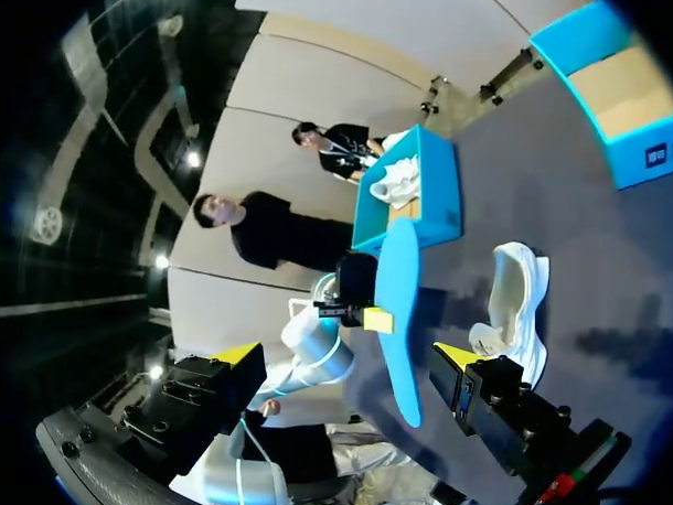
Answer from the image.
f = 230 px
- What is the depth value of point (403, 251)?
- About 244 mm
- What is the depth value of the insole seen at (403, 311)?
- About 224 mm
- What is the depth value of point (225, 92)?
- About 3668 mm
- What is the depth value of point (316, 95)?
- About 1765 mm
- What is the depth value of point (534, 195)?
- About 331 mm
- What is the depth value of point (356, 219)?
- About 836 mm
